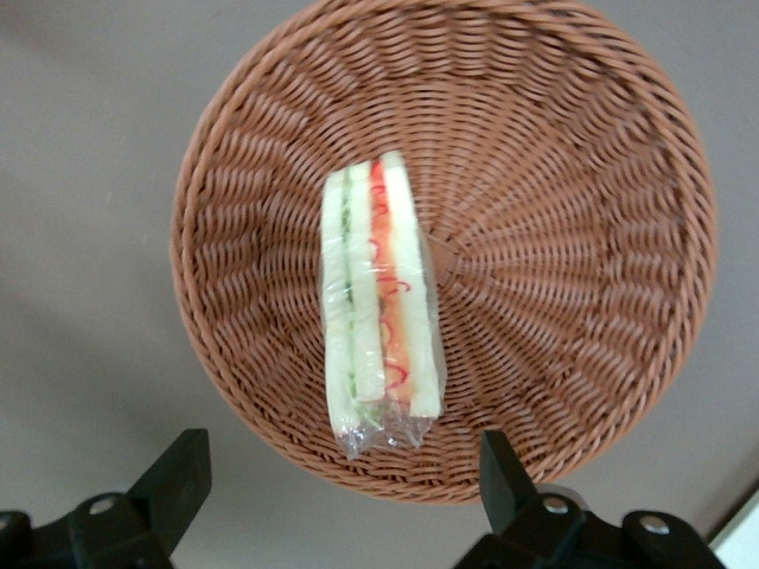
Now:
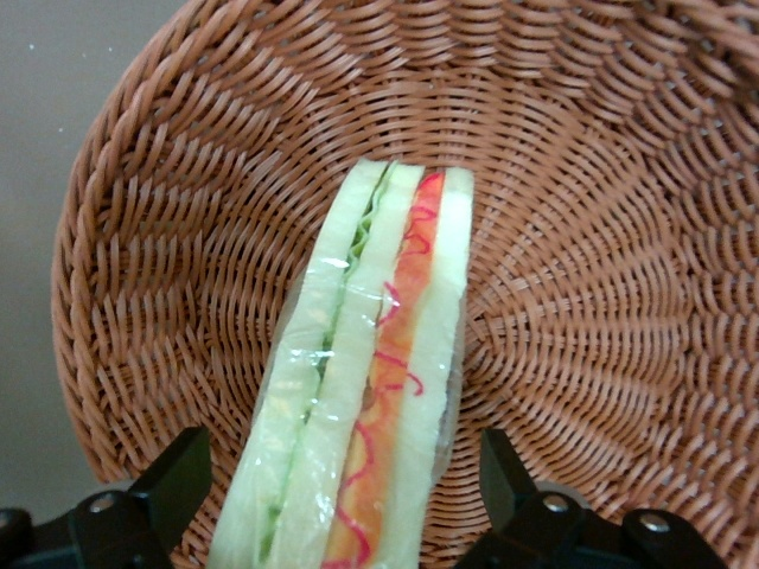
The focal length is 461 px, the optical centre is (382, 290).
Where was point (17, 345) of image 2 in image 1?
[173, 386]
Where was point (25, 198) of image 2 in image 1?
[141, 290]
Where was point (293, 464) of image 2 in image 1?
[352, 350]
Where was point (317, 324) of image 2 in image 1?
[338, 276]
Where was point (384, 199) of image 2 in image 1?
[352, 191]
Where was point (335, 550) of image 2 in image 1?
[389, 379]
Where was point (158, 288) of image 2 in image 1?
[243, 308]
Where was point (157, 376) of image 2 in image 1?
[266, 363]
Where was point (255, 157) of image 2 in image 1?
[266, 200]
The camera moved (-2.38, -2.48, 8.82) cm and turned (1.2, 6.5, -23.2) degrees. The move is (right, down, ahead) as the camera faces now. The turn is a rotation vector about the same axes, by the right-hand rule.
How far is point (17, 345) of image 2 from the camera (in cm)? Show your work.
Match in image 1: (173, 386)
Lens distortion: small
With the camera's turn undone = (173, 386) rotated by (-1.2, -6.5, 23.2) degrees = (82, 295)
Shift in x = 82 - 17 = 65 px
Pixels from centre = 82 - 382 = -300 px
Depth = (focal length × move right - pixels from centre × move ahead) / shift = (461 × (-2.38) - (-300) × 8.82) / 65 = (-1097.18 - (-2646)) / 65 = 1548.82 / 65 = 23.8 cm
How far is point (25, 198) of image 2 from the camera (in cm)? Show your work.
Match in image 1: (141, 290)
Lens distortion: small
With the camera's turn undone = (141, 290) rotated by (-1.2, -6.5, 23.2) degrees = (91, 188)
Shift in x = 91 - 25 = 66 px
Pixels from centre = 91 - 382 = -291 px
Depth = (focal length × move right - pixels from centre × move ahead) / shift = (461 × (-2.38) - (-291) × 8.82) / 66 = (-1097.18 - (-2566.62)) / 66 = 1469.44 / 66 = 22.3 cm
